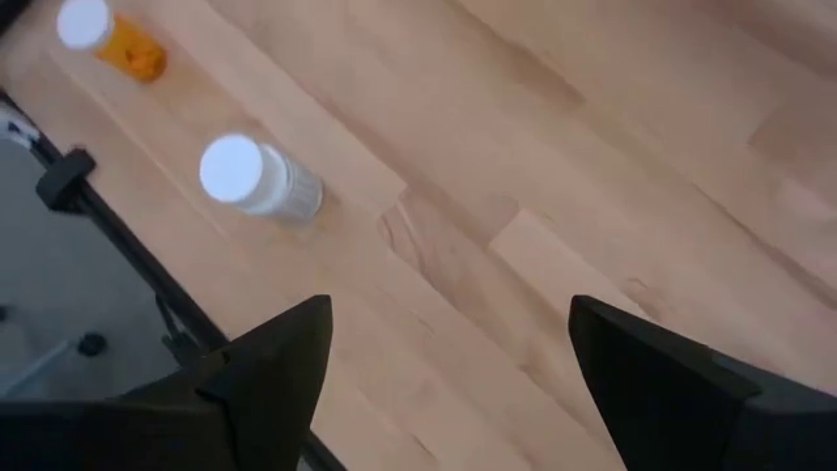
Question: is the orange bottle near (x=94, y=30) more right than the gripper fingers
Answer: no

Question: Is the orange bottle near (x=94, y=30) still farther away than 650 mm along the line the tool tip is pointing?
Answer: no

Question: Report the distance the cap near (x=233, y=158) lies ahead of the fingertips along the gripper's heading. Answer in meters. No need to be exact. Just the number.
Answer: 0.17

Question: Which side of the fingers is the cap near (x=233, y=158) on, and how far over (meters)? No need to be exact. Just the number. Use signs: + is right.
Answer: -0.12

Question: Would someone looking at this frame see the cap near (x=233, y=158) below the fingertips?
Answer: no

